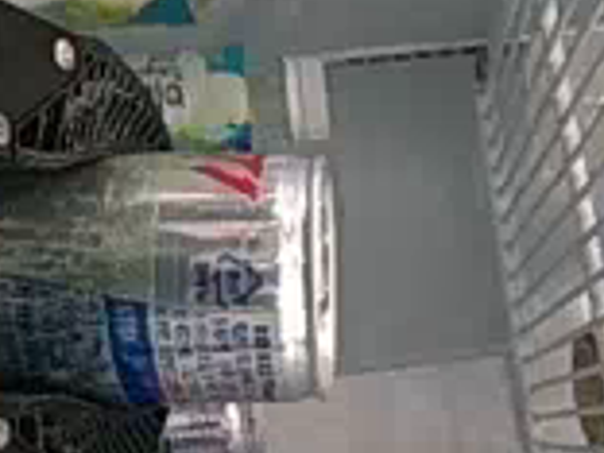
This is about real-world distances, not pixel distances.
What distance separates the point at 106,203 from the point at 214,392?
0.042 meters

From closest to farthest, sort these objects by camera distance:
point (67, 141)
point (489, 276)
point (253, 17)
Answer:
1. point (67, 141)
2. point (253, 17)
3. point (489, 276)

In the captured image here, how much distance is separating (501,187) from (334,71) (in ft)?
0.429

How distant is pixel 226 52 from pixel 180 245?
0.241 meters

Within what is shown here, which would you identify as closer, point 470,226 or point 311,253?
point 311,253

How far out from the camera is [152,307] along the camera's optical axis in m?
0.161

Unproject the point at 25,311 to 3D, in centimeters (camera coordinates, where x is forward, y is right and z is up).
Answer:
(16.0, -4.9, -1.6)

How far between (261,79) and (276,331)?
24.7cm

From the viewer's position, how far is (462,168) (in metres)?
0.525

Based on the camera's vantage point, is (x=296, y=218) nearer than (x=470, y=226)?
Yes

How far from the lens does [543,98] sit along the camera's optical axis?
0.360 metres

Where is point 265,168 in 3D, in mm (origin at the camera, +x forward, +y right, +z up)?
(172, -7, 11)

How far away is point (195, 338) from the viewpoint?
163 millimetres

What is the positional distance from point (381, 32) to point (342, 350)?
190 mm

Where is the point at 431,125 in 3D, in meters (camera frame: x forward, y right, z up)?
(0.531, 0.083, 0.064)

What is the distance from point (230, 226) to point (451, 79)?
0.395m

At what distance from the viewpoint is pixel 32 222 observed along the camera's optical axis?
0.533ft

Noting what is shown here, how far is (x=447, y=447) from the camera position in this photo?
48.6cm

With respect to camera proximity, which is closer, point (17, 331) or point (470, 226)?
point (17, 331)

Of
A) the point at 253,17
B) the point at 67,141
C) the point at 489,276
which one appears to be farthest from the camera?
the point at 489,276

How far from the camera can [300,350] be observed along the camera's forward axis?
165 millimetres

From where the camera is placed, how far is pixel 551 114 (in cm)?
38.7

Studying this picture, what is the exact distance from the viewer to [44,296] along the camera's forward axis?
0.159m
